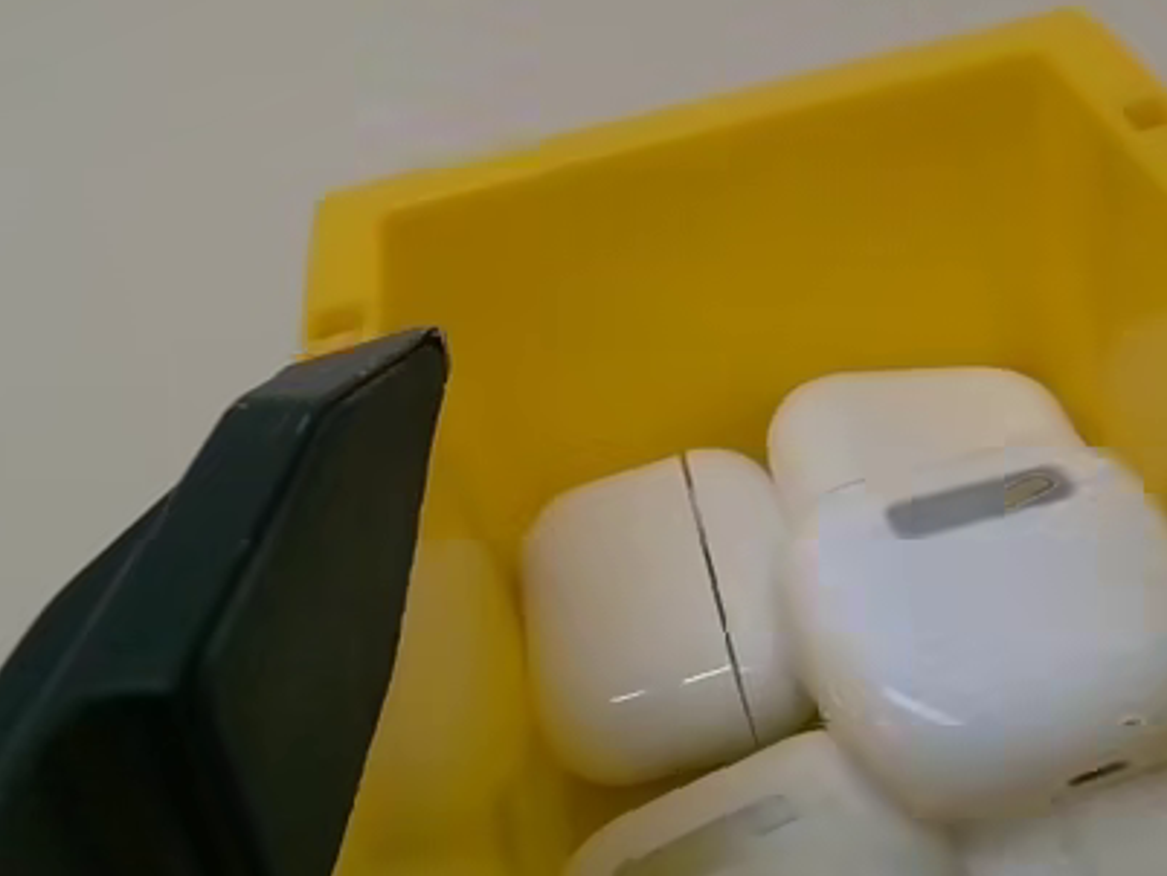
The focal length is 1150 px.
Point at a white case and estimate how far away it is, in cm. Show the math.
Location: (773, 857)
Opposite edges: (572, 861), (946, 841)
Size in the image = sqrt((946 - 572)^2 + (861 - 841)^2) = 375 px
Physical size: about 4.5 cm
Depth = focal length * physical size / size in the image = 1150 * 4.5 / 375 = 13.8 cm
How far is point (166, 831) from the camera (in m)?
0.061
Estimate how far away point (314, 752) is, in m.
0.070
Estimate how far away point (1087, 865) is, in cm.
12.6
